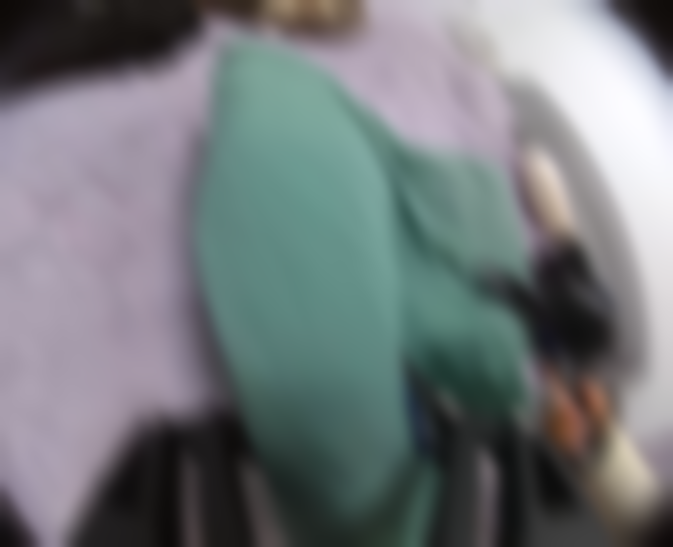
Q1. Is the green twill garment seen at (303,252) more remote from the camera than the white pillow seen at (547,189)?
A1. No.

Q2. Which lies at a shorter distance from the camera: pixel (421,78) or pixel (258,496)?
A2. Pixel (258,496) is nearer the lens.

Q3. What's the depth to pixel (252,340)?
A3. The camera is 75 mm from pixel (252,340).

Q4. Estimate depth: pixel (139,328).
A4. The depth is 147 mm.

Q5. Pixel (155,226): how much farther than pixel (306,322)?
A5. That's about 88 mm.

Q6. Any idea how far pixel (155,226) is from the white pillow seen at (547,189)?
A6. 903 mm

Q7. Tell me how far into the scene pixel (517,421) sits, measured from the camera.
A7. The camera is 62 mm from pixel (517,421).

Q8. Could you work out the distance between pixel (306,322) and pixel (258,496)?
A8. My estimate is 191 mm.

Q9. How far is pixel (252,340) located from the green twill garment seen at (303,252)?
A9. Around 33 mm.

